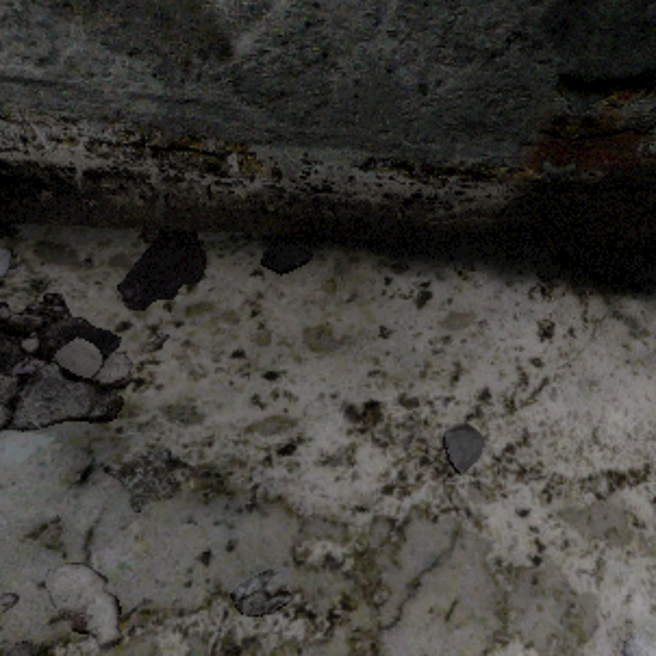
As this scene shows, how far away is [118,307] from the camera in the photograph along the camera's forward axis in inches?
112

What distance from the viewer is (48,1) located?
2.38 m

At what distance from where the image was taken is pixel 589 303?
113 inches

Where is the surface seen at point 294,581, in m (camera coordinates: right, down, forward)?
(-0.10, 0.81, 2.17)

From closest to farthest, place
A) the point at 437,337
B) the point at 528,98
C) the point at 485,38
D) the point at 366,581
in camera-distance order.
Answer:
the point at 366,581
the point at 485,38
the point at 528,98
the point at 437,337

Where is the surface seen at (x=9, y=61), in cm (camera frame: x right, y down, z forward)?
(-95, -80, 255)

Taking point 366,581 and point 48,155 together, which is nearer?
point 366,581

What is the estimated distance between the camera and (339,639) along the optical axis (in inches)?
80.9

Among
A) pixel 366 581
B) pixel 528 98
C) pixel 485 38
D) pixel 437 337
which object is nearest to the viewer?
pixel 366 581

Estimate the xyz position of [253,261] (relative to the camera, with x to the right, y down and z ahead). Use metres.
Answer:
(-0.27, -0.25, 3.00)

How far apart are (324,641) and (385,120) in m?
1.80

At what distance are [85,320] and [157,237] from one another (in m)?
0.47

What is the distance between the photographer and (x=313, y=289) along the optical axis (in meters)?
2.91

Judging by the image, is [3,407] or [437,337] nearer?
[3,407]

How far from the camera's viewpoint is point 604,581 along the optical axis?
213 centimetres

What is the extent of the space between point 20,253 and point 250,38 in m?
1.26

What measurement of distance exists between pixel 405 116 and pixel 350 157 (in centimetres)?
27

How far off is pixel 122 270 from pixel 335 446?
3.69 feet

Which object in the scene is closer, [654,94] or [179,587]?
[179,587]

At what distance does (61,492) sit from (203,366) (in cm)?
63

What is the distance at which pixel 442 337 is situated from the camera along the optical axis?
2761 millimetres

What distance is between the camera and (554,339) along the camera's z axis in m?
2.75

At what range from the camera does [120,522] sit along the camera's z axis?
2.31 metres
